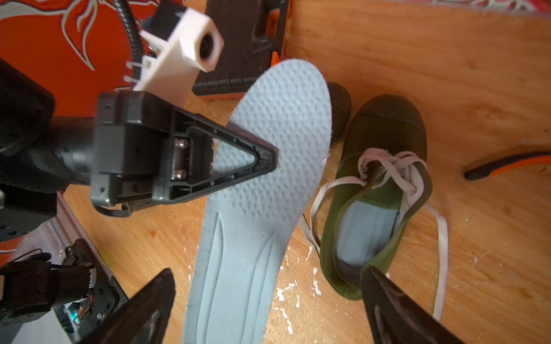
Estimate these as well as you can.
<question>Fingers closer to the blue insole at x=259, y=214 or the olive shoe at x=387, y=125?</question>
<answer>the blue insole</answer>
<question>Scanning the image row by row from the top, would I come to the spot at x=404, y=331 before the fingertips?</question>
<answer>no</answer>
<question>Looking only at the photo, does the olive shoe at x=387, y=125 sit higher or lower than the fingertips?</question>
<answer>higher</answer>
